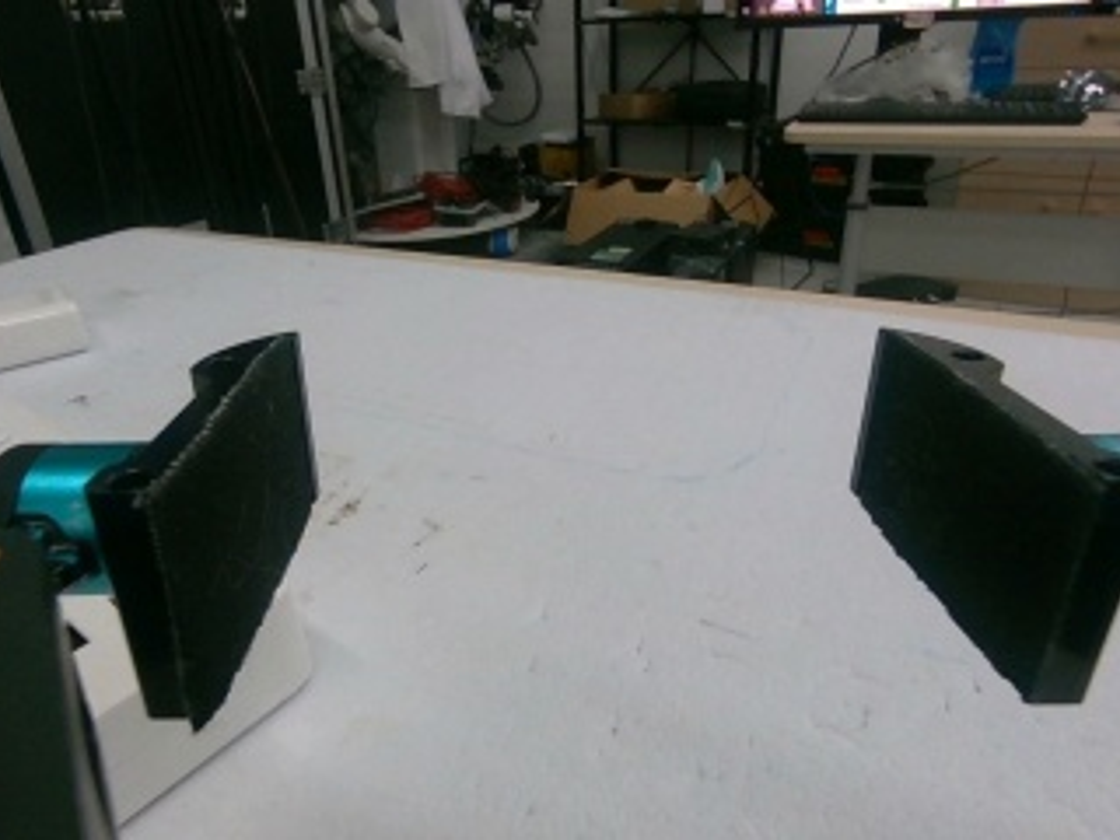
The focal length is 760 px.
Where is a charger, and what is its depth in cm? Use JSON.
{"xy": [26, 330], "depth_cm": 39.3}
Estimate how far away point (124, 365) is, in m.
0.39
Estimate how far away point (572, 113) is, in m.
3.37
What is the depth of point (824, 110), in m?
1.36
